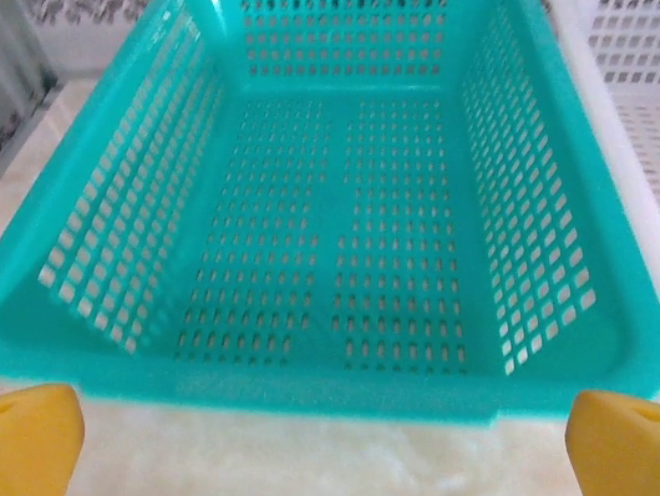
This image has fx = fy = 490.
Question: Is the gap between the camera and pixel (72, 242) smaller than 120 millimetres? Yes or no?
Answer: No.

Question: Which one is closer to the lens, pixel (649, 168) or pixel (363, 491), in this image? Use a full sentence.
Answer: Of pixel (649, 168) and pixel (363, 491), the lower depth value goes to pixel (363, 491).

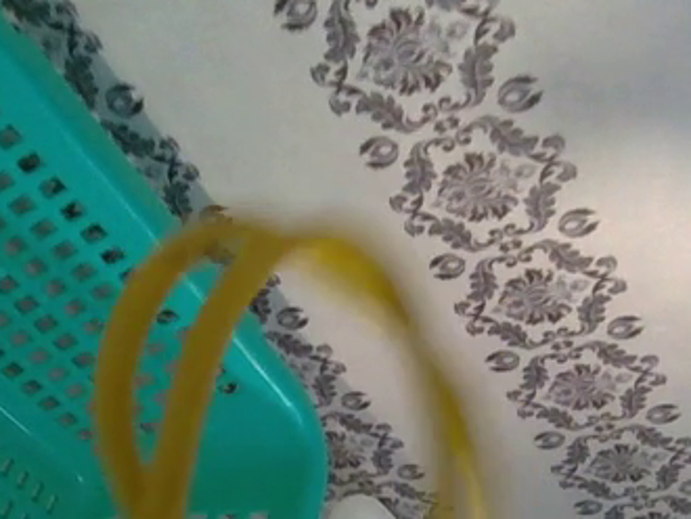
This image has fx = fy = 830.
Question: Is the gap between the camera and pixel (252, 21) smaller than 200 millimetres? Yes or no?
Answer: No.

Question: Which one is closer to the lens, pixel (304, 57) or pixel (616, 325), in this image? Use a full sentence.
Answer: Of pixel (304, 57) and pixel (616, 325), the lower depth value goes to pixel (304, 57).

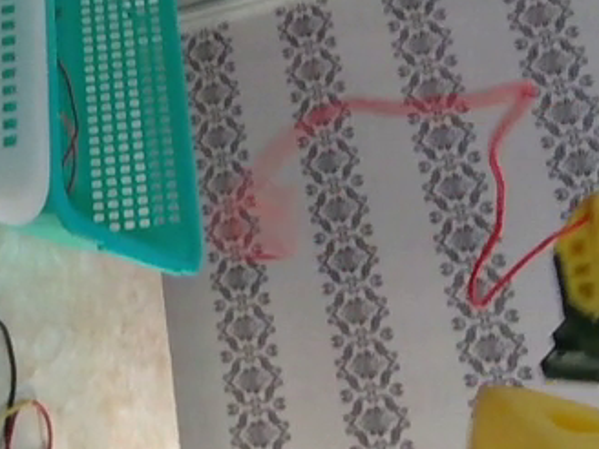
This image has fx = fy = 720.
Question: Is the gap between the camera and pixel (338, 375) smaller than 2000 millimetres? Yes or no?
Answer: Yes.

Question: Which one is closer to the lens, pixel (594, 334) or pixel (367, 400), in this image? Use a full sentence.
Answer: Of pixel (594, 334) and pixel (367, 400), the lower depth value goes to pixel (594, 334).

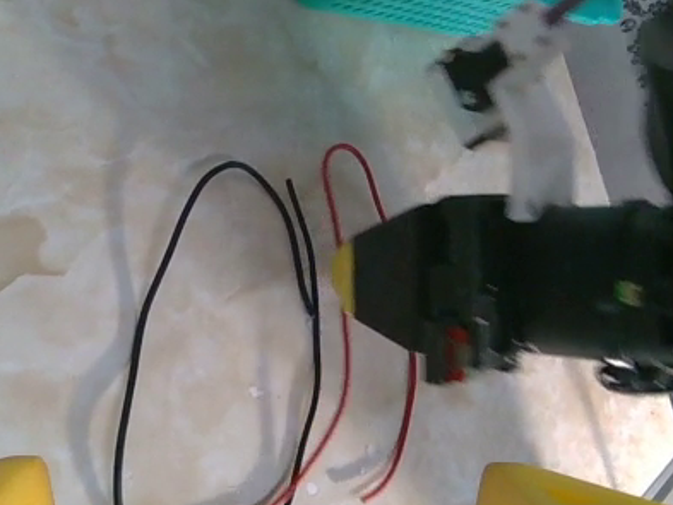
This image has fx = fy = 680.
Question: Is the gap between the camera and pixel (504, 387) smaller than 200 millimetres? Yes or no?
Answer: No.

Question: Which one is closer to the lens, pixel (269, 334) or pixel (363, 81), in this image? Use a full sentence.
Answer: Of pixel (269, 334) and pixel (363, 81), the lower depth value goes to pixel (269, 334).

